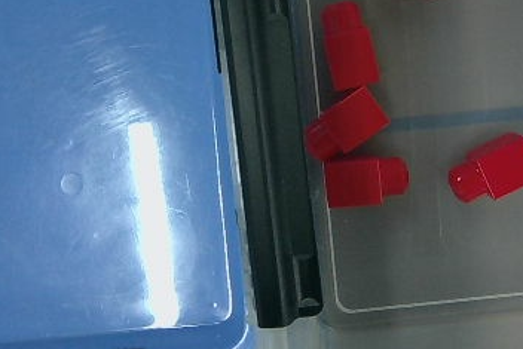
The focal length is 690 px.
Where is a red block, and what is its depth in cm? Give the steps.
Pixel: (498, 167)
Opposite edges: (480, 145), (504, 195)
Span in pixels = √((504 − 480)² + (195 − 145)²) = 55 px
Actual span ≈ 3.8 cm
Depth = focal length × actual span / span in pixels = 690 × 3.8 / 55 = 47.7 cm
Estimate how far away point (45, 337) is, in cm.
50.9
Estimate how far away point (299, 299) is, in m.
0.333
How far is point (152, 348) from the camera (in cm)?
50.0
